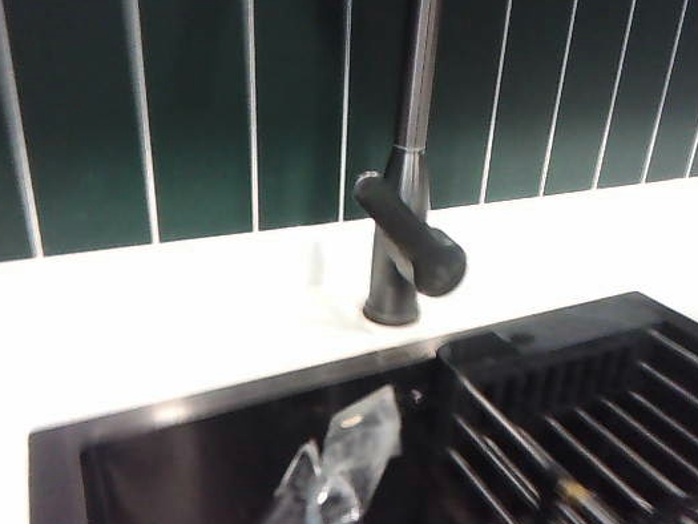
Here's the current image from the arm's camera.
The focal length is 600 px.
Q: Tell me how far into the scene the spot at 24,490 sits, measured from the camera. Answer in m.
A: 0.317 meters
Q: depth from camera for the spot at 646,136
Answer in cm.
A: 65.7 centimeters
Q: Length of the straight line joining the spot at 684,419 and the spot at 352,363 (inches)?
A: 10.9 inches
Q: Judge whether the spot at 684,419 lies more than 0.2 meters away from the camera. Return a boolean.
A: True
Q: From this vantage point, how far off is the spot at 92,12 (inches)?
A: 15.1 inches
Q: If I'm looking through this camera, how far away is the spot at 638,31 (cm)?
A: 59.0 centimeters
